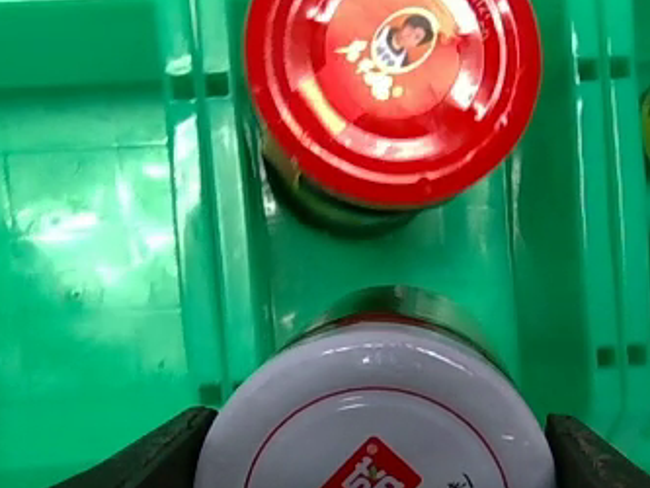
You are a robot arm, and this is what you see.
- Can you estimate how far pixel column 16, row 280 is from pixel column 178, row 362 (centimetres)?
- Estimated: 6.7 cm.
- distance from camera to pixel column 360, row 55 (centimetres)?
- Roughly 17.2 cm.
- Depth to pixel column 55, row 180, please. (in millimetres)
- Around 305 mm.
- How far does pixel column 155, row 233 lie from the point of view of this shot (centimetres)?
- About 30.4 cm.
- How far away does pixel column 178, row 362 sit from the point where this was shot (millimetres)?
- Maybe 300 mm.
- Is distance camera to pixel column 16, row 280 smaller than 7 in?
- no
